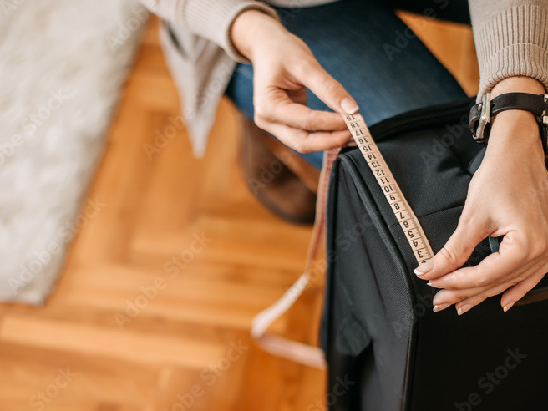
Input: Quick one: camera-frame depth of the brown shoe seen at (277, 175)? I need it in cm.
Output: about 104.6 cm
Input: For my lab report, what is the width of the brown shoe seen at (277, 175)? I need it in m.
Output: about 0.079 m
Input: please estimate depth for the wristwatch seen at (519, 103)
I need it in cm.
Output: about 56.4 cm
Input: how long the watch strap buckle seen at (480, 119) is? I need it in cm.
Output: about 3.6 cm
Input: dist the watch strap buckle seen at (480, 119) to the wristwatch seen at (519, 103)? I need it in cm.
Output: about 2.8 cm
